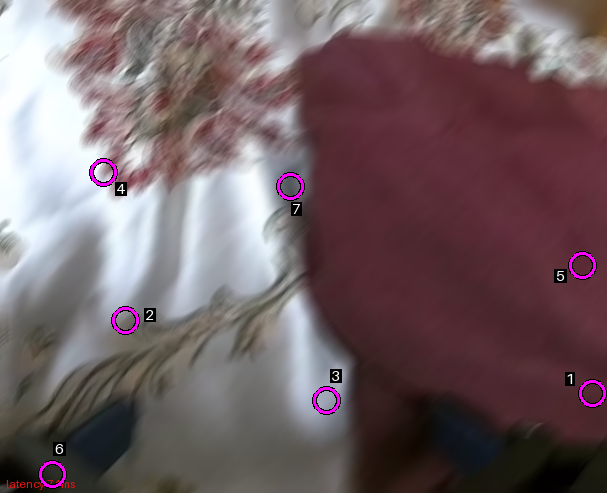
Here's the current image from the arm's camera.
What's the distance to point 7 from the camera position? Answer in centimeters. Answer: 22.9
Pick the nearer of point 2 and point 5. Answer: point 2
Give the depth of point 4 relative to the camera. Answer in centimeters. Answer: 18.4
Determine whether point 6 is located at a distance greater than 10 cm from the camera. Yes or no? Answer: no
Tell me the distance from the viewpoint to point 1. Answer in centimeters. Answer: 16.4
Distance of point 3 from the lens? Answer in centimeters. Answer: 16.4
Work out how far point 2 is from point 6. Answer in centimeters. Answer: 10.3
